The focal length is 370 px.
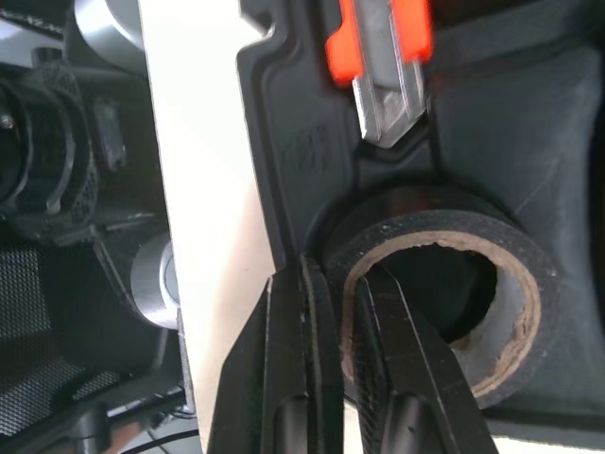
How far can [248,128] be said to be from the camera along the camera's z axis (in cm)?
9.6

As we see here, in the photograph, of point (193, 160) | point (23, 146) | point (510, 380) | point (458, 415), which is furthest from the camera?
point (23, 146)

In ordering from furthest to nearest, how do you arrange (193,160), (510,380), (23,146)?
(23,146) → (193,160) → (510,380)

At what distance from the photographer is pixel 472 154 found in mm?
90

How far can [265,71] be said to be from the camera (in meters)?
0.096

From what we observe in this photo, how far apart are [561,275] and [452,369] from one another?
0.046 meters

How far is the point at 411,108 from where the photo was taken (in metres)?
0.091

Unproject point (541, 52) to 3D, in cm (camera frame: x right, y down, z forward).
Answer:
(5.4, -3.9, 8.3)

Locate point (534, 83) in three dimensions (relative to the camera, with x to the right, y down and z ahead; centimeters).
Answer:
(5.3, -3.2, 8.3)

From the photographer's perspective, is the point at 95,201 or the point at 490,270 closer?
the point at 490,270

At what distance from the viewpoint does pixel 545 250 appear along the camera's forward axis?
88 millimetres

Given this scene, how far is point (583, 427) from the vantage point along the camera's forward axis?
0.087 meters

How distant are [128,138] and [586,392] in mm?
236

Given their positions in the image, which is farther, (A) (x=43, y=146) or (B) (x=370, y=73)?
(A) (x=43, y=146)

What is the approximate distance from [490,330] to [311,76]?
7.7 cm

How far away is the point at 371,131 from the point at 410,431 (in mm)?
68

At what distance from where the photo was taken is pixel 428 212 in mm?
75

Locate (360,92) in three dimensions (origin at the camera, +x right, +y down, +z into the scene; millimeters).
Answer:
(15, -34, 94)

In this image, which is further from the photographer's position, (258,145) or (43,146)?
(43,146)

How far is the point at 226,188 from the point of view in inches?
5.20

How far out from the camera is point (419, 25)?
86 millimetres

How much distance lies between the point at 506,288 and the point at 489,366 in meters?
0.018

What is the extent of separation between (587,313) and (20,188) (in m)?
0.239
